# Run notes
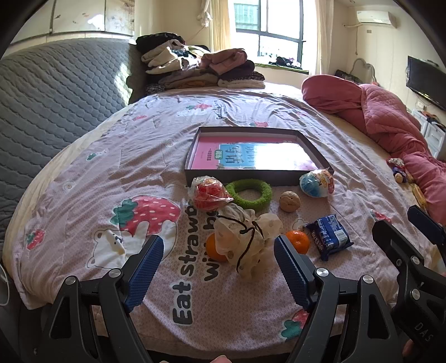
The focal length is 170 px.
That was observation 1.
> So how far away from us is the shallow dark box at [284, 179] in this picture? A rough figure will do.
roughly 31 centimetres
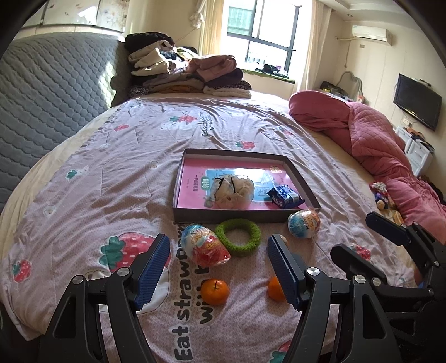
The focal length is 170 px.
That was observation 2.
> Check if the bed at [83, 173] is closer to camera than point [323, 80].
yep
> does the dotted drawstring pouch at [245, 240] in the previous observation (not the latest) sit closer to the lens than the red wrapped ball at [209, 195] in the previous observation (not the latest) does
yep
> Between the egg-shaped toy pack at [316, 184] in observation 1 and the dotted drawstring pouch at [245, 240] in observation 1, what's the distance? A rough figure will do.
roughly 17 centimetres
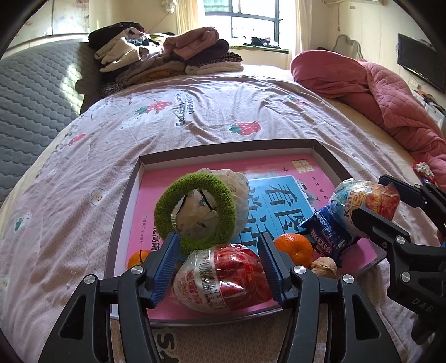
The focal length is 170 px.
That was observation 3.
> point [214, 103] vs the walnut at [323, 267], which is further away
point [214, 103]
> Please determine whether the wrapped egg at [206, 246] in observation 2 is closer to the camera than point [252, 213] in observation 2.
yep
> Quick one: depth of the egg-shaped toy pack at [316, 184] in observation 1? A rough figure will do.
roughly 26 centimetres
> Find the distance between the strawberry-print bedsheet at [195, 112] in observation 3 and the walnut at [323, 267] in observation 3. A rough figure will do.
roughly 42 centimetres
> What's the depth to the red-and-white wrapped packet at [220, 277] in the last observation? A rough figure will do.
roughly 10 centimetres
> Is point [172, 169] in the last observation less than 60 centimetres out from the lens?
yep
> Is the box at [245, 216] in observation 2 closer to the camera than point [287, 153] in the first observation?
yep
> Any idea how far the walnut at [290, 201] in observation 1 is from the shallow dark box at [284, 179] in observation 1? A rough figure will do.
roughly 7 centimetres
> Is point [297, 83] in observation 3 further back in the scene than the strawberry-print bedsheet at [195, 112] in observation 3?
yep
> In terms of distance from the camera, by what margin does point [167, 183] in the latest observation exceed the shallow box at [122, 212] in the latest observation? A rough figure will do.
roughly 6 centimetres
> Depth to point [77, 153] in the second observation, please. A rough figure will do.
roughly 40 centimetres
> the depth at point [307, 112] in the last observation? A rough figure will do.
roughly 41 centimetres
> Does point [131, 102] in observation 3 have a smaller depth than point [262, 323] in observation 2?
nope
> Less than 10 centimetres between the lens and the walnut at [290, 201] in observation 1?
nope
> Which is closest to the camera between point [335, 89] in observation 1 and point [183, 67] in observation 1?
point [335, 89] in observation 1
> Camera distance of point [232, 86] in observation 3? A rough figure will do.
roughly 56 centimetres
